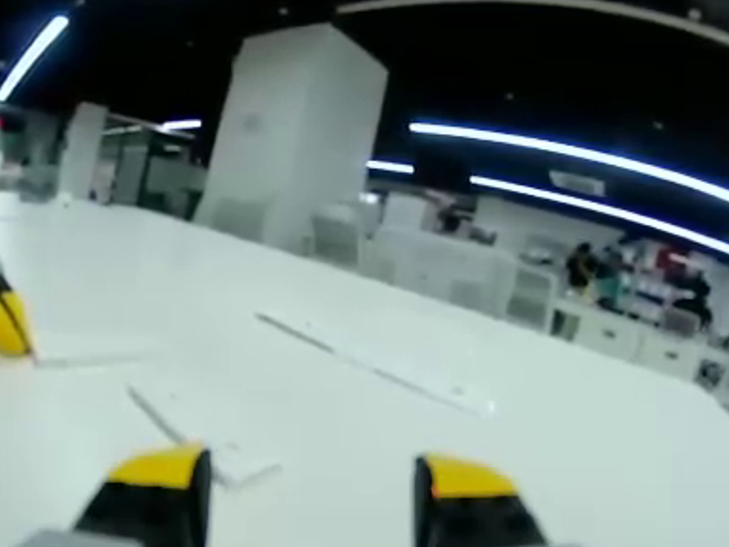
> Camera distance of the spot at [567, 226]? Tell me briefly.
It's roughly 4.22 m from the lens.
> Estimate the distance that separates the spot at [271, 487] and the spot at [266, 31]. Tell me briefly.
That's roughly 3.86 m.
> closer to camera: the spot at [290, 127] or the spot at [631, 260]? Tell me briefly.
The spot at [290, 127] is closer to the camera.
> From where the camera stands, is the spot at [271, 487] or the spot at [266, 31] closer? Tell me briefly.
The spot at [271, 487] is closest.
